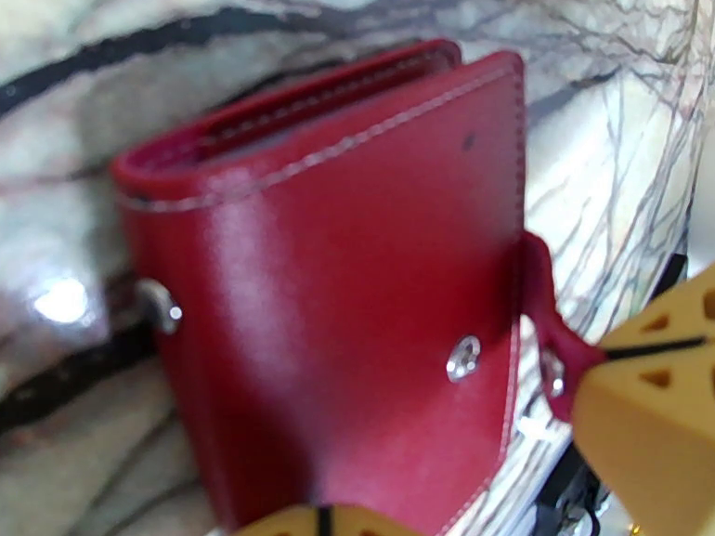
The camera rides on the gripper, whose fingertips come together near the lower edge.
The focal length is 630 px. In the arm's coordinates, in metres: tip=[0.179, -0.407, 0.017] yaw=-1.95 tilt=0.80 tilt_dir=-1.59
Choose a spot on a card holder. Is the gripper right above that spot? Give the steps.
Card holder: pixel (342, 286)
Where the gripper would land: (247, 479)
Error right in the picture ≈ 0.003 m
Error up in the picture ≈ 0.039 m
Picture right, in the arm's axes = (cos(yaw), sin(yaw)) = (cos(-1.95), sin(-1.95)) = (-0.370, -0.929)
Picture up, in the arm's axes = (-sin(yaw), cos(yaw)) = (0.929, -0.370)
Move = error right × picture right + error up × picture up = 0.003 × (-0.370, -0.929) + 0.039 × (0.929, -0.370) = (0.035, -0.017) m
Goal = tip + move = (0.179, -0.407) + (0.035, -0.017) = (0.214, -0.424) m
Distance to move = √(0.035² + (-0.017)²) = 0.039 m
Lined up (within 0.02 m)? 0.039 ≥ 0.02, so no
